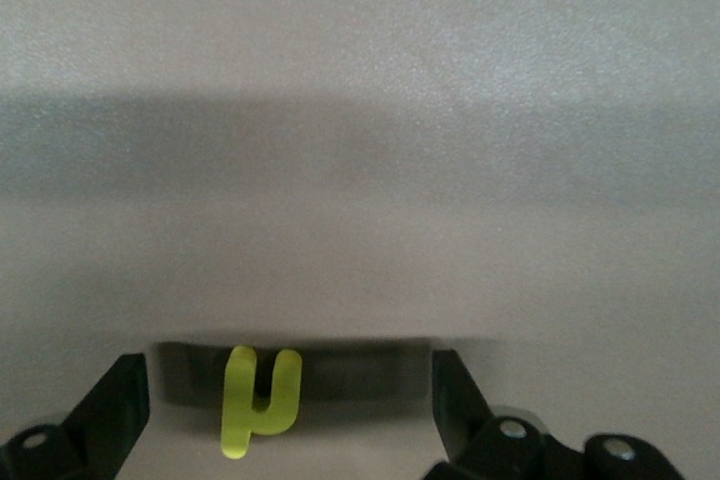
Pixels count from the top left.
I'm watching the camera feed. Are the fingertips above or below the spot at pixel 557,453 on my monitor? above
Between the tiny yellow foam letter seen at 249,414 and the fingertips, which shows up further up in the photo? the fingertips
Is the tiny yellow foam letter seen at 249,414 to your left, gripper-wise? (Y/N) Y
